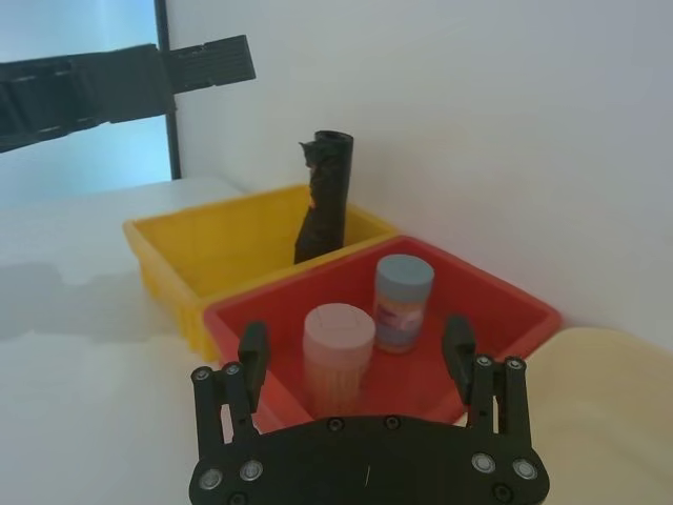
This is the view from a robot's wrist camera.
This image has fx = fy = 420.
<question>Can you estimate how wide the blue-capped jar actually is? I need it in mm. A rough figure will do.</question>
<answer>About 43 millimetres.</answer>
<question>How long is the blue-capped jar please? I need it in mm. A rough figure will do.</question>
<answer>I make the blue-capped jar about 89 millimetres.</answer>
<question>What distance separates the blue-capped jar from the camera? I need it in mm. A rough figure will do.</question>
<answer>It's roughly 344 millimetres from the lens.</answer>
